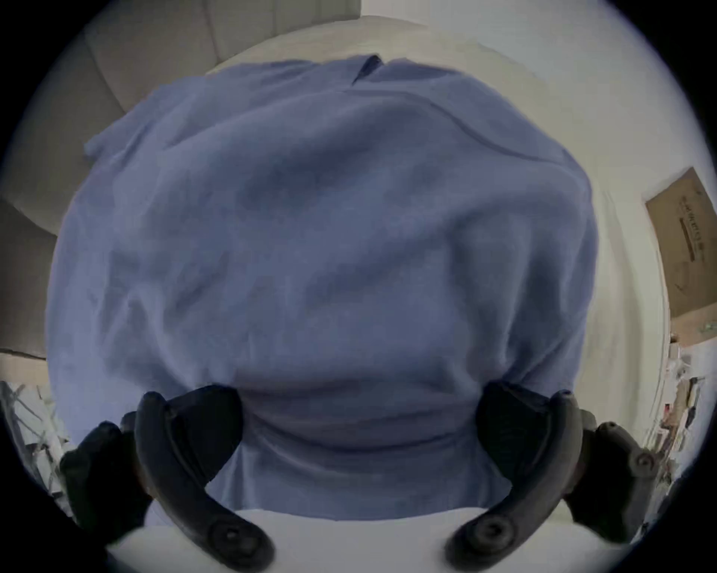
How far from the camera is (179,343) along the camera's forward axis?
6.7 centimetres

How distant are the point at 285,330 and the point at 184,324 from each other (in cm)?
4.8

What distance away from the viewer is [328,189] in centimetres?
7.1

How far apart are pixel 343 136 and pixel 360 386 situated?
0.306 feet

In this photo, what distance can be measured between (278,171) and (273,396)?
8.5 cm

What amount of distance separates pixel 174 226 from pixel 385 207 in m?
0.093

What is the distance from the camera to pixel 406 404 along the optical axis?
0.219 feet

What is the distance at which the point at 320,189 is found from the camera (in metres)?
0.071

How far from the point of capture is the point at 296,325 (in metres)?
0.068

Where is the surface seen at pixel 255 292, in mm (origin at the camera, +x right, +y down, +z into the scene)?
(-36, 2, 69)

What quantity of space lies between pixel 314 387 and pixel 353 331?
2.4cm

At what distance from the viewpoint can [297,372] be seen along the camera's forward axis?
0.217ft

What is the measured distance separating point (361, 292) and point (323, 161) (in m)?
0.051

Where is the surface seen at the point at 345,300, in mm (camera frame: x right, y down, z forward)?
(-4, 4, 69)

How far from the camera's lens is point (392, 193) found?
0.230ft

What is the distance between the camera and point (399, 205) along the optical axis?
6.9cm

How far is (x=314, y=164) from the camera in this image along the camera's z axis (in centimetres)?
7.1

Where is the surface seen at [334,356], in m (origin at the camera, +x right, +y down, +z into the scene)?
(-0.008, 0.023, 0.067)
